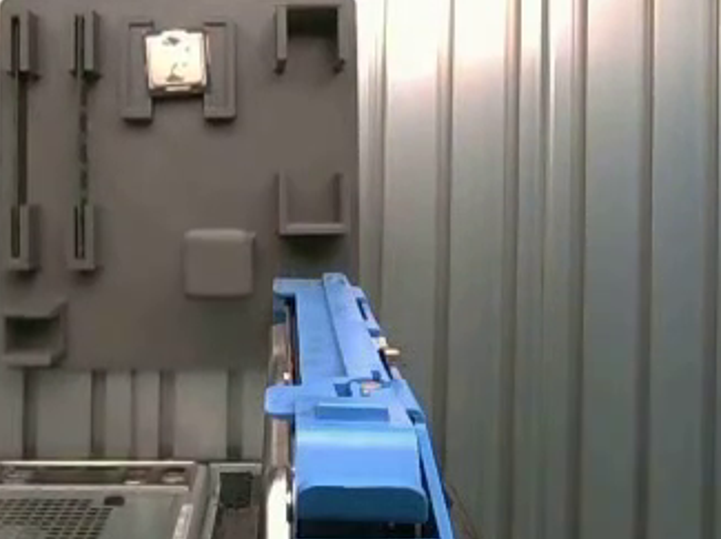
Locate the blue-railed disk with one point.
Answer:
(344,378)

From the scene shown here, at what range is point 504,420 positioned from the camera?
1.755 ft

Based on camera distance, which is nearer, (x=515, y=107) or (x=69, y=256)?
(x=69, y=256)

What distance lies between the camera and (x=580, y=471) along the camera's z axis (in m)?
0.54

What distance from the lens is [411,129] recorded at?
517 millimetres

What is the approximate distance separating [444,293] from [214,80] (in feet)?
0.60

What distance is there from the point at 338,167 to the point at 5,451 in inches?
10.00

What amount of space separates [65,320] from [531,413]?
0.904 ft

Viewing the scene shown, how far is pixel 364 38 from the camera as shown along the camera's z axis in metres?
0.51

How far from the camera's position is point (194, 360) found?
1.660ft

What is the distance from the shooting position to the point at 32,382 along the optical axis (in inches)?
19.82

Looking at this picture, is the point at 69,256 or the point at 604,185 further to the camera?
the point at 604,185

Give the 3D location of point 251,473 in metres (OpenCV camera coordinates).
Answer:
(-0.062, 0.115, 0.507)

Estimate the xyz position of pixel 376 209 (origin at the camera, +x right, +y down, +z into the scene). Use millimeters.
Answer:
(8, -36, 518)

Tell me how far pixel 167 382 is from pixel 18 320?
9.3 cm

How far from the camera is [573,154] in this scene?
0.53 m

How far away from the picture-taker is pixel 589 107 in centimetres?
52.8

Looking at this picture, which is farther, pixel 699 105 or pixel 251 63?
pixel 699 105
